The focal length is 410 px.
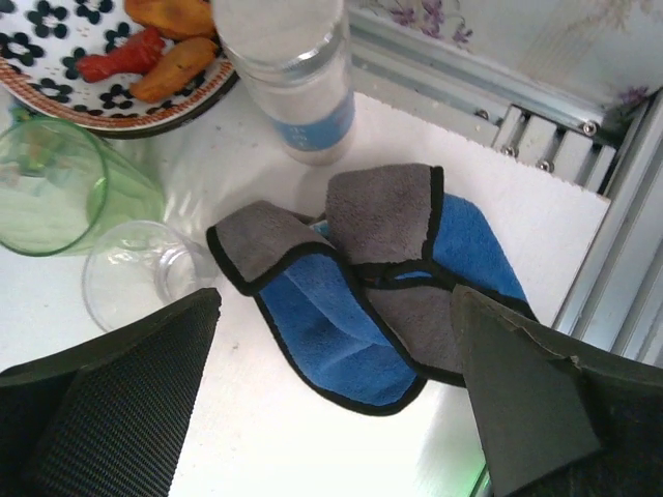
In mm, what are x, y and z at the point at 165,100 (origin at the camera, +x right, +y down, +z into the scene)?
(-123, -109, 294)

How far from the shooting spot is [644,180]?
11.45 inches

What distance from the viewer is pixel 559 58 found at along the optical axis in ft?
1.034

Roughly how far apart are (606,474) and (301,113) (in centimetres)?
19.0

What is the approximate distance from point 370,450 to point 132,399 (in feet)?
0.804

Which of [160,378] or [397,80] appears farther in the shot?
[397,80]

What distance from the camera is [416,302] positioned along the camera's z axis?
0.938 feet

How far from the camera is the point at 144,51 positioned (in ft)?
0.934

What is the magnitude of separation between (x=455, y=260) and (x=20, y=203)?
0.937 ft

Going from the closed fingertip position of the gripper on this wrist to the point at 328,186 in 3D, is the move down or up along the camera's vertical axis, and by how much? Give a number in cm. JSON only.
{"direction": "up", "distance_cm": 5.8}

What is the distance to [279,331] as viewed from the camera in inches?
11.95

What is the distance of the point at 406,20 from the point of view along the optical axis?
1.174 feet

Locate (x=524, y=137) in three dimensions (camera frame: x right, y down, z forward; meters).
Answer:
(0.151, -0.090, 0.320)

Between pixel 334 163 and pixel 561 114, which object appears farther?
pixel 561 114

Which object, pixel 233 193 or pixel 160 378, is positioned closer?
pixel 160 378

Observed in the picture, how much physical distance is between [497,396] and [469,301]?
0.103ft

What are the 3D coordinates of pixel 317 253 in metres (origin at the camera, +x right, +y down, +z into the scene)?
(-0.010, 0.001, 0.247)

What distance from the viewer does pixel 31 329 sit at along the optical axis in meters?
0.326

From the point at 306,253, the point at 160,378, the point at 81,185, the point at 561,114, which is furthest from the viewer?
the point at 561,114

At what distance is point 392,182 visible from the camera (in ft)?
0.795

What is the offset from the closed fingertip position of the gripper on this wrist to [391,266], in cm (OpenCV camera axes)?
(4.0, -0.8, 9.9)

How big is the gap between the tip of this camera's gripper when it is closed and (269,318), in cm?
16.7

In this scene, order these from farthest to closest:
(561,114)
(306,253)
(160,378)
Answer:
(561,114) > (306,253) > (160,378)

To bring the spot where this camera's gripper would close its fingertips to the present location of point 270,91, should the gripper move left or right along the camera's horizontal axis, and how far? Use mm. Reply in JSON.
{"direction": "left", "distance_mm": 24}

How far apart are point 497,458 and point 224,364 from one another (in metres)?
0.241

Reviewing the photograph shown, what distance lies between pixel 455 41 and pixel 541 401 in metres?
0.348

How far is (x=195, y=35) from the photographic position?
0.289 metres
